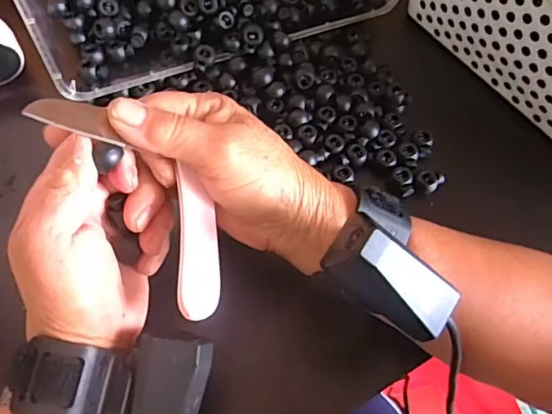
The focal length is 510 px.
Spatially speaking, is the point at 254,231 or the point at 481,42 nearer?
the point at 254,231

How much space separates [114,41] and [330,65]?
18.0 cm

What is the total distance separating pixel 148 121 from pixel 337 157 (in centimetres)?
18.1

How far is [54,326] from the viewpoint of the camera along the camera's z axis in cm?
24.1

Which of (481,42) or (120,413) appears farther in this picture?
(481,42)

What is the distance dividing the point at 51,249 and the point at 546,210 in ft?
1.229

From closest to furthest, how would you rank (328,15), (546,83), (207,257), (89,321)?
(89,321), (207,257), (546,83), (328,15)

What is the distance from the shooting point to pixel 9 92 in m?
0.426

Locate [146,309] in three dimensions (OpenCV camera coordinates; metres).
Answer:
(-0.074, 0.058, 0.291)

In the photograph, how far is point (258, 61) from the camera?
42.2cm

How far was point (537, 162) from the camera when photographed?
1.386 ft

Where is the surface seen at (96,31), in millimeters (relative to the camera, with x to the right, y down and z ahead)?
(-143, -140, 410)

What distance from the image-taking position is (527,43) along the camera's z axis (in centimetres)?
37.1

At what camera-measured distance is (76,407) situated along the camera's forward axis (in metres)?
0.241

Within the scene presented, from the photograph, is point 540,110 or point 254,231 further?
point 540,110

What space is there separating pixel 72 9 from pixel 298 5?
0.184 metres

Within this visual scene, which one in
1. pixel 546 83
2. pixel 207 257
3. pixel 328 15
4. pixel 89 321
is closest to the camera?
pixel 89 321

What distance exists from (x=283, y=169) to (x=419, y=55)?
0.266 meters

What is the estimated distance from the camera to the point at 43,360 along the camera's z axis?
24.0 centimetres

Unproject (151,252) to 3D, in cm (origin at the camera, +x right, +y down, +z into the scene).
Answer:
(-6.9, 2.5, 28.5)

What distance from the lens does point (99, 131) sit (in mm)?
259

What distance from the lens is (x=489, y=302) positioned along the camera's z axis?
28.1 cm

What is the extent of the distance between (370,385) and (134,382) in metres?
0.189
